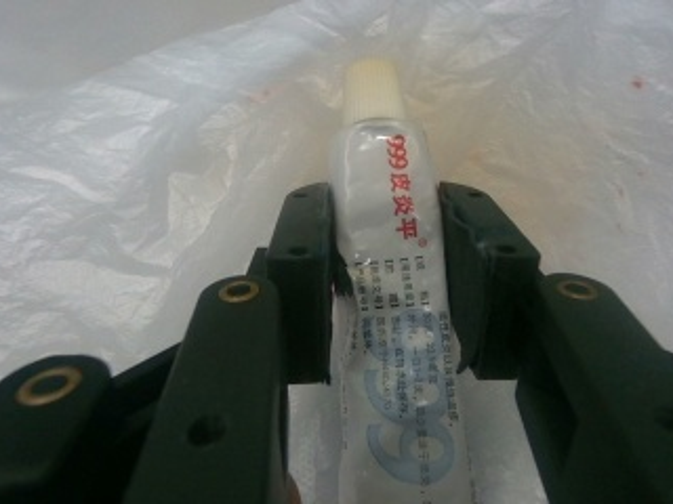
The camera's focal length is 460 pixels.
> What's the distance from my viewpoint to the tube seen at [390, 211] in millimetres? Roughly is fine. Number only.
95
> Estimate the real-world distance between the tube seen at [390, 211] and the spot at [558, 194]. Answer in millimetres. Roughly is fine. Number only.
69
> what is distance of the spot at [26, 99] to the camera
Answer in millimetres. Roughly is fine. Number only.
150
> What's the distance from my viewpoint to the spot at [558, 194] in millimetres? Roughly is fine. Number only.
135
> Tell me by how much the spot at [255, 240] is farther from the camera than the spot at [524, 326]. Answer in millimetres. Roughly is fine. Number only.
52
